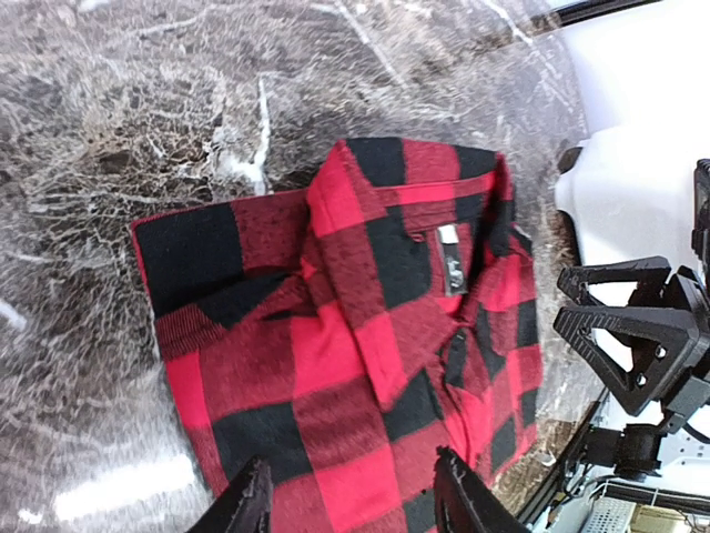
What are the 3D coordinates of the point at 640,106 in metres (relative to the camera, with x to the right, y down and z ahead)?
(0.553, -0.303, 0.518)

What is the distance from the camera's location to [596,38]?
544 millimetres

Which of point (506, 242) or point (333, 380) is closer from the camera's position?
point (333, 380)

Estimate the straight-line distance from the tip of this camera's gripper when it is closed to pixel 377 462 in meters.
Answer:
0.077

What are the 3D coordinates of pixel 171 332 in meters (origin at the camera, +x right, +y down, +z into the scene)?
(-0.061, 0.023, 0.122)

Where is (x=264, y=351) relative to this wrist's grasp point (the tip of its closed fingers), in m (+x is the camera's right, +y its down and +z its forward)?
(-0.032, -0.023, 0.044)

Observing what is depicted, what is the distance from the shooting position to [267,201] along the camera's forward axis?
0.150 metres

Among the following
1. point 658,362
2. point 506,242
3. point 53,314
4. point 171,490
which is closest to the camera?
point 53,314

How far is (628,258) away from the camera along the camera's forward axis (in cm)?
34.4

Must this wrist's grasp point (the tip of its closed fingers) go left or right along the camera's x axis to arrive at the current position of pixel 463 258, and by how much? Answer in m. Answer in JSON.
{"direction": "right", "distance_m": 0.061}

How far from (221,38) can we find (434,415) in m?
0.210

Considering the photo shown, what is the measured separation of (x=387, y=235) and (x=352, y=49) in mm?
122

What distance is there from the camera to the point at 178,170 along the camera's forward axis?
139mm

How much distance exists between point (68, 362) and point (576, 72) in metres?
0.775

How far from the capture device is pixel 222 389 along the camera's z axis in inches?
5.03

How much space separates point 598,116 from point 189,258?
72.4 centimetres

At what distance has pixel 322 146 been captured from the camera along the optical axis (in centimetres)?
18.4

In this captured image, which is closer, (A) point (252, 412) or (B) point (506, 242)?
(A) point (252, 412)

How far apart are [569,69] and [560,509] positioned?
728 mm

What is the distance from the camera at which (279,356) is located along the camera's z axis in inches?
5.48

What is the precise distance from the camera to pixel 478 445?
0.205 m

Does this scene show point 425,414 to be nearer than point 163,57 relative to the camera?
No

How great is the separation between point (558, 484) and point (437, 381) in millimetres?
449

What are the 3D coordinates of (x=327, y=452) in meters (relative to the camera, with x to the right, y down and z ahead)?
(-0.007, 0.078, 0.149)

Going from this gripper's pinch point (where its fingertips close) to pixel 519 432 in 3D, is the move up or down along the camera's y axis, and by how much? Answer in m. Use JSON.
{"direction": "down", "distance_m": 0.072}

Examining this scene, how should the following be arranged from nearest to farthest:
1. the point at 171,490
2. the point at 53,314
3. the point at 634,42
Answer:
the point at 53,314
the point at 171,490
the point at 634,42

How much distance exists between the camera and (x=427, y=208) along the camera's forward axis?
185mm
